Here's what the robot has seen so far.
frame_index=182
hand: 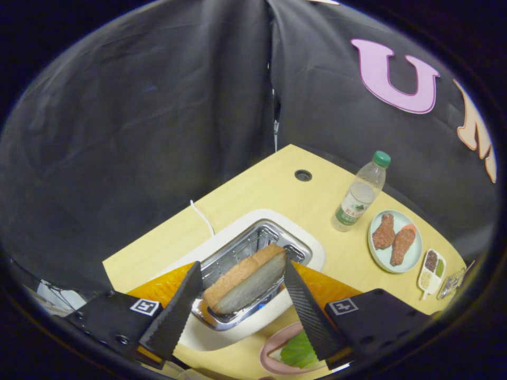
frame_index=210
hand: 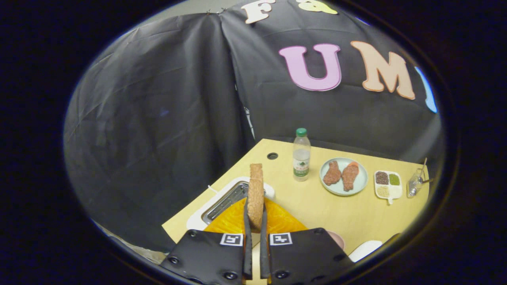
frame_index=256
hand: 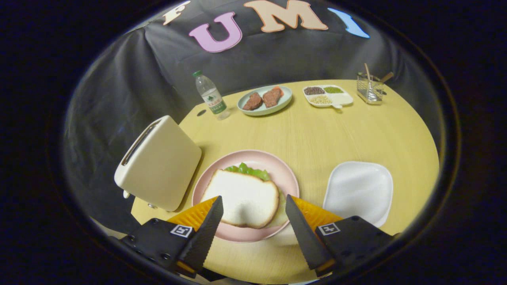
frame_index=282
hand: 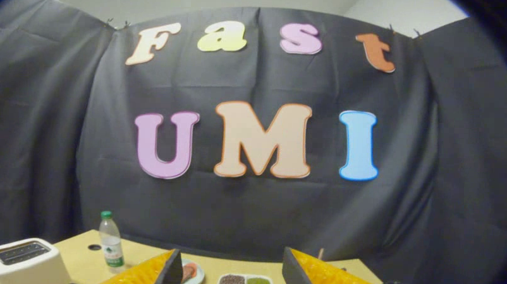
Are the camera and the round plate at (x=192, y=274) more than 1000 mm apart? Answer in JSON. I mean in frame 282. {"value": false}
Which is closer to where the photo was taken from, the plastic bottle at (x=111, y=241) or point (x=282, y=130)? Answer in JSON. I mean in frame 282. {"value": "plastic bottle at (x=111, y=241)"}
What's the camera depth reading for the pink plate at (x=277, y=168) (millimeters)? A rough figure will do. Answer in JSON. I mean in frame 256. {"value_mm": 251}
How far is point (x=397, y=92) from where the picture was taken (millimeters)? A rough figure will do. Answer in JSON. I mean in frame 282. {"value_mm": 841}
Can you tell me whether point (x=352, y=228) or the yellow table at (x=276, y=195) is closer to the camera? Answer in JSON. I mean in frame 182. {"value": "point (x=352, y=228)"}
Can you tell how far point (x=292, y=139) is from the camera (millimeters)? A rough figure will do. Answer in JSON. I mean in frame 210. {"value_mm": 802}
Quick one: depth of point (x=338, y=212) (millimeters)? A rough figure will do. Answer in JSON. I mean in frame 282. {"value_mm": 728}
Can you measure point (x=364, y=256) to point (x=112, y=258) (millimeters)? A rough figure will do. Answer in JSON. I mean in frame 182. {"value_mm": 623}
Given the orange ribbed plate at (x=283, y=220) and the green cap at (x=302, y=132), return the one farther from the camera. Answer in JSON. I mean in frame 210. {"value": "green cap"}
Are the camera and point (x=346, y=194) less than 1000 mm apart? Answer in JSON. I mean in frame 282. {"value": true}
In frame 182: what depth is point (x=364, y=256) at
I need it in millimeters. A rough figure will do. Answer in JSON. {"value_mm": 319}
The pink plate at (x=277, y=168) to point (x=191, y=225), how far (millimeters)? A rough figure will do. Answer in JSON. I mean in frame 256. {"value_mm": 199}
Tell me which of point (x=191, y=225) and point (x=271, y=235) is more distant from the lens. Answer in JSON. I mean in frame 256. {"value": "point (x=271, y=235)"}
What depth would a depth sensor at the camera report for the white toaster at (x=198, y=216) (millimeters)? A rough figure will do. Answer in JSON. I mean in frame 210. {"value_mm": 213}
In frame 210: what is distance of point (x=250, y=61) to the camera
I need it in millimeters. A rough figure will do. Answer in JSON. {"value_mm": 626}
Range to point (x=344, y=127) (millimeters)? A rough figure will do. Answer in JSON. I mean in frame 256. {"value_mm": 283}
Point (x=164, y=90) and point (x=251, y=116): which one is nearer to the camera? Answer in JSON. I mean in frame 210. {"value": "point (x=164, y=90)"}
